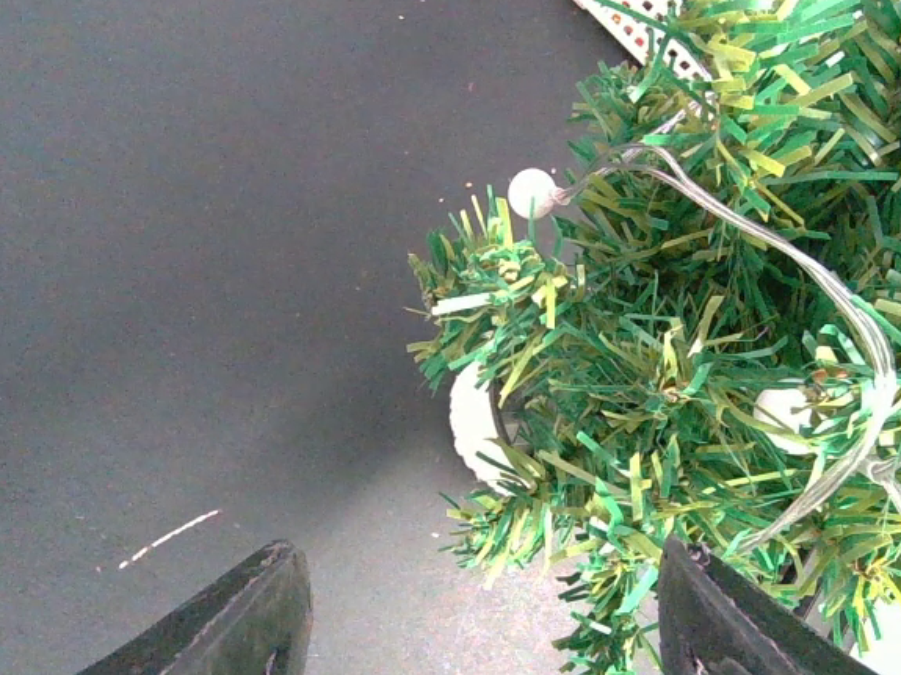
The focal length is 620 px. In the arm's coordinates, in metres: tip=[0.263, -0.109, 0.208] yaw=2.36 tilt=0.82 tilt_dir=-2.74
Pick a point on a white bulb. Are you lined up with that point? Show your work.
White bulb: at (533, 187)
Spot straight below the gripper: (324, 556)
Error right in the image ≈ 0.038 m
Error up in the image ≈ 0.114 m
Image right, in the arm's axes = (cos(yaw), sin(yaw)) = (cos(2.36), sin(2.36)) = (-0.710, 0.704)
Image up, in the arm's axes = (-sin(yaw), cos(yaw)) = (-0.704, -0.710)
Move = error right × image right + error up × image up = 0.038 × (-0.710, 0.704) + 0.114 × (-0.704, -0.710) = (-0.107, -0.054) m
Goal = tip + move = (0.263, -0.109) + (-0.107, -0.054) = (0.156, -0.163) m
Distance to move = √((-0.107)² + (-0.054)²) = 0.120 m
Lined up (within 0.02 m)? 0.120 ≥ 0.02, so no
